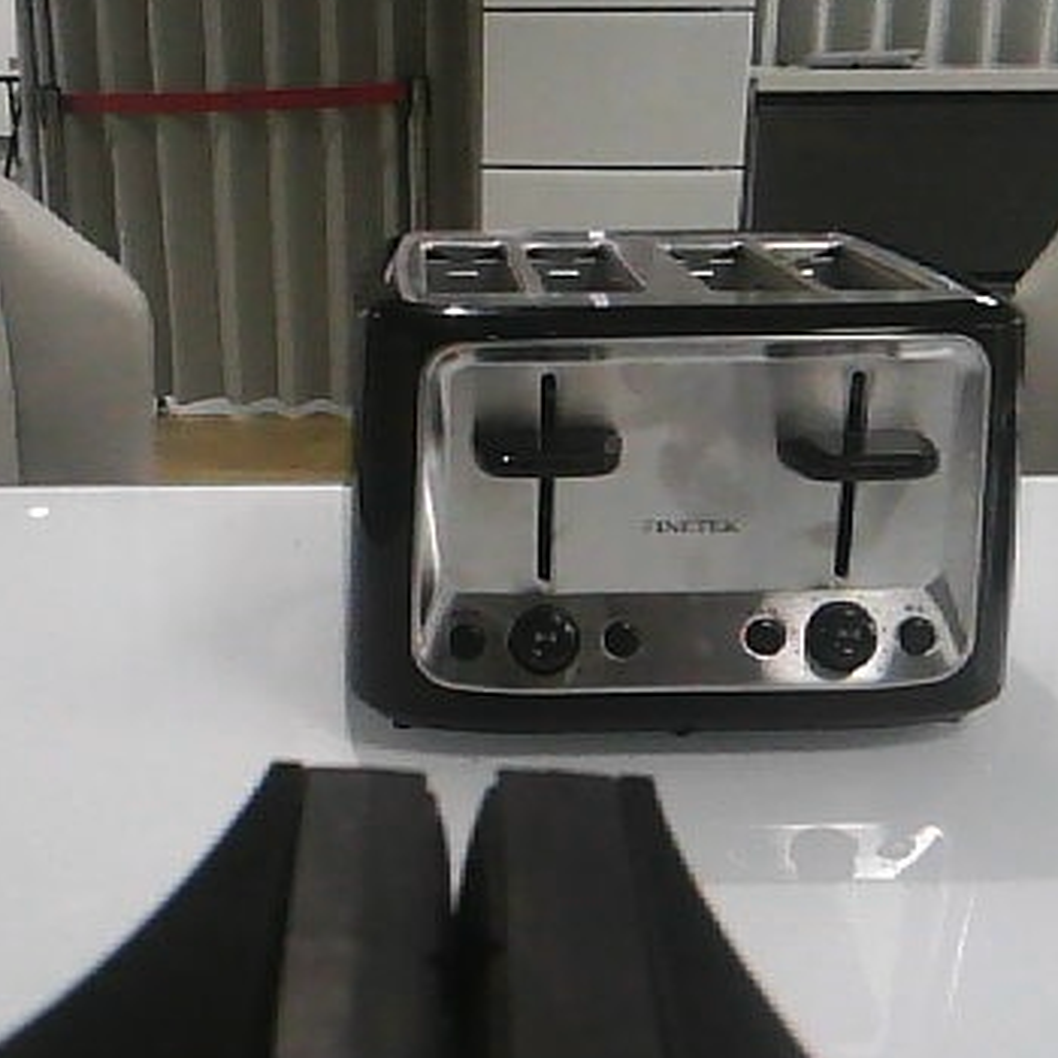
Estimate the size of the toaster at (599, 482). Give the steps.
Physical span ≈ 24.9 cm
Endpoints: (355, 482), (1014, 482)
Apparent span = 1014 - 355 = 659 px
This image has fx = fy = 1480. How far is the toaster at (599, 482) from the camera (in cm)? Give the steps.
Depth = focal length · physical span / apparent span = 1480 · 24.9 / 659 = 55.9 cm
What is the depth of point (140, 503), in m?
0.89
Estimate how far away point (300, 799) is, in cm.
10.9
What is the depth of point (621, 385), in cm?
54.5
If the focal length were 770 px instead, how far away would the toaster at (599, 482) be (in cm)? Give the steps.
Depth = focal length · physical span / apparent span = 770 · 24.9 / 659 = 29.1 cm
